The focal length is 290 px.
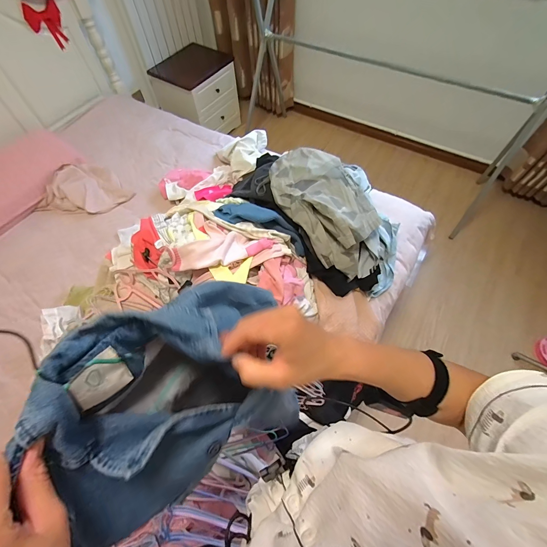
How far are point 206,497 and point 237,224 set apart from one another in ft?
2.554

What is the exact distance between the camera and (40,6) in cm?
135.6

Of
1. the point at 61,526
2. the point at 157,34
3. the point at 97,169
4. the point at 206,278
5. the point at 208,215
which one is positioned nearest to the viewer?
the point at 61,526

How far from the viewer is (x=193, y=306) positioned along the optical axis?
1.168 ft

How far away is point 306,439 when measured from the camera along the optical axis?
565mm

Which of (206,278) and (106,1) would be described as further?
(106,1)

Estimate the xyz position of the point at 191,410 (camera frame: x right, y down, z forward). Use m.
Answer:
(-0.094, 0.157, 0.334)

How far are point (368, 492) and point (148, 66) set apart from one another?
245.9 centimetres

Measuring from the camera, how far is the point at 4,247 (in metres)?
1.252

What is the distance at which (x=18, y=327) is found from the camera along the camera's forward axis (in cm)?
111.6

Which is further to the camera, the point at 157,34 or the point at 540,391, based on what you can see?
the point at 157,34

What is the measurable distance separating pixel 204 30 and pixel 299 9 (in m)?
0.705

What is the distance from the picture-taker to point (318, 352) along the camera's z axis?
298 millimetres

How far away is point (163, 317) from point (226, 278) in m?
0.522

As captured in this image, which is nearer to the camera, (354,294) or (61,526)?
(61,526)

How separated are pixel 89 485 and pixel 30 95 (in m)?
1.938

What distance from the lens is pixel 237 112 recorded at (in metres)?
2.253

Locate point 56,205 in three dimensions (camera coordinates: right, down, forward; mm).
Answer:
(-1012, -317, 1366)

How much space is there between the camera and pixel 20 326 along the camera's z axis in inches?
43.75

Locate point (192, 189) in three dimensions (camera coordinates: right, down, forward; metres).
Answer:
(-0.371, -0.386, 1.347)

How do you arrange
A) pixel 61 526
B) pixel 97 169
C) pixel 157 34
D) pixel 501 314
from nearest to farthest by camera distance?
pixel 61 526 < pixel 97 169 < pixel 501 314 < pixel 157 34

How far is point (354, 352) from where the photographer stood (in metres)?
0.336

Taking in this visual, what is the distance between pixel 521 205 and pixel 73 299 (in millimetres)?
2700
